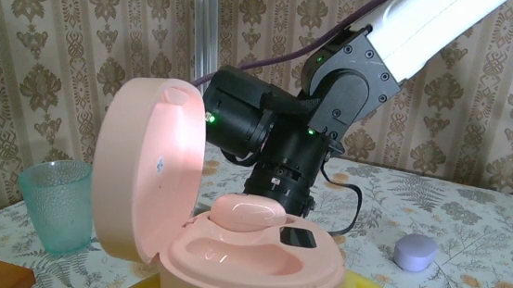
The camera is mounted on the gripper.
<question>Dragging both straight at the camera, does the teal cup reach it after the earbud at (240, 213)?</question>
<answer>yes</answer>
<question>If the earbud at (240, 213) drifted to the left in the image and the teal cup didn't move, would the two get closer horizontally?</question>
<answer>yes</answer>
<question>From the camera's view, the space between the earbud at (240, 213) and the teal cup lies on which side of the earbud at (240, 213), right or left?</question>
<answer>left</answer>
